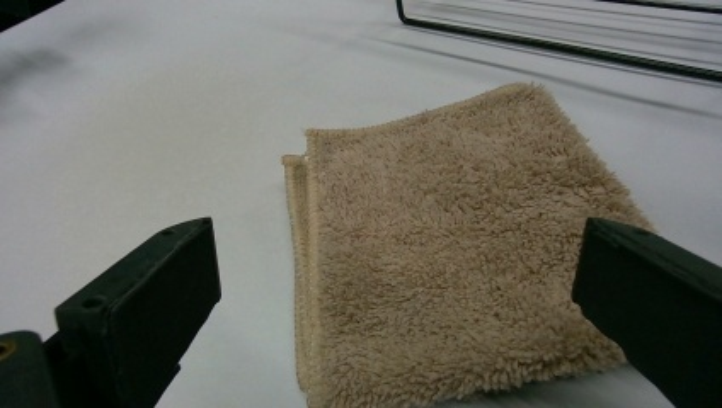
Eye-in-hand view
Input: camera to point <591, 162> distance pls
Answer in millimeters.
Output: 147 mm
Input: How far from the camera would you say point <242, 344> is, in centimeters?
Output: 14.8 cm
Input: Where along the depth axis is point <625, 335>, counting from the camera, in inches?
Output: 2.8 in
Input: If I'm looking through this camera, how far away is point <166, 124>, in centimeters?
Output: 26.1 cm
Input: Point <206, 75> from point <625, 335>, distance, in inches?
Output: 12.1 in
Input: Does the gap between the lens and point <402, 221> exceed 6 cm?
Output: Yes
